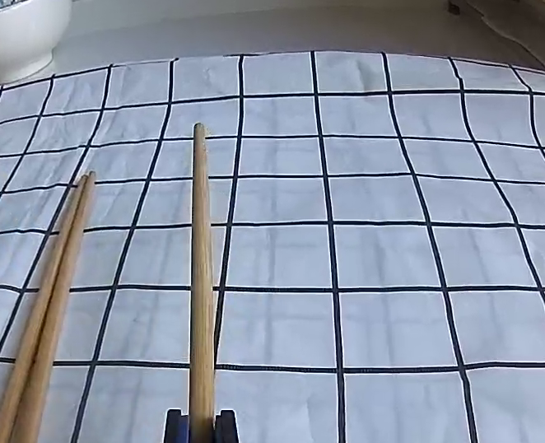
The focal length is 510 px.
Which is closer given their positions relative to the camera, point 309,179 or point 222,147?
point 309,179

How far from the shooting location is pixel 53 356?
18.3 cm

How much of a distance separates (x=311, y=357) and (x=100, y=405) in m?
0.08

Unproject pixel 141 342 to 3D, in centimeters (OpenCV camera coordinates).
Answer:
(-5.1, 4.7, 18.9)

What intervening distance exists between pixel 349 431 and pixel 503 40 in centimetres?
39.0

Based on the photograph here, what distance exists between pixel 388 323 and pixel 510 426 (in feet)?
0.20

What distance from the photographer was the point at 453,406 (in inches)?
6.45

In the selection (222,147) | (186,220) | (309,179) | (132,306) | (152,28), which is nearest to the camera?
(132,306)

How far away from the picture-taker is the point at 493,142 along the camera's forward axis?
29.1 centimetres

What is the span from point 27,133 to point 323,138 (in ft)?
0.64

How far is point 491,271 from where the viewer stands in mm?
211

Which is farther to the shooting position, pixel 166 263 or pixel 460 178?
pixel 460 178

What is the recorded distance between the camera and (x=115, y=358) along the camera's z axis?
0.599 ft

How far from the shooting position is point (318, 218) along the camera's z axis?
24.0 centimetres

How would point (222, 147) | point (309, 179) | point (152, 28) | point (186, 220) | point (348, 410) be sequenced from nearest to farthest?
point (348, 410), point (186, 220), point (309, 179), point (222, 147), point (152, 28)

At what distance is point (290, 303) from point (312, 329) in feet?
0.05

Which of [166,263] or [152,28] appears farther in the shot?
[152,28]

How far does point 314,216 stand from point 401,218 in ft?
0.14

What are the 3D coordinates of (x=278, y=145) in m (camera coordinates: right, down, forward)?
(0.004, -0.044, 0.288)

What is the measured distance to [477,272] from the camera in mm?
211

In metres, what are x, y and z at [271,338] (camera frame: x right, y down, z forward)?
(0.000, 0.044, 0.189)

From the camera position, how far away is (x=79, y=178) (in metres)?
0.28

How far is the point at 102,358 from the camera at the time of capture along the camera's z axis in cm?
18.3
